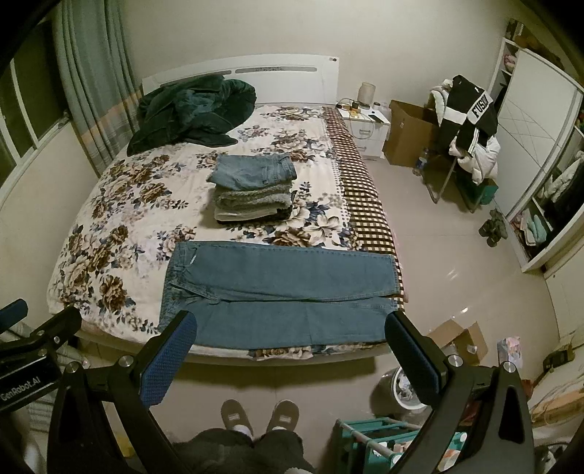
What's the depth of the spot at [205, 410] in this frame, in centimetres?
87.0
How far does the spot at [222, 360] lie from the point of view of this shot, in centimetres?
72.4
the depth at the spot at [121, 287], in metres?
0.720
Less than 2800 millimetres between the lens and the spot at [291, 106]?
yes
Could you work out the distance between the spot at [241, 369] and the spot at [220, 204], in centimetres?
80.0
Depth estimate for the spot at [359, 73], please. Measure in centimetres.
161.4
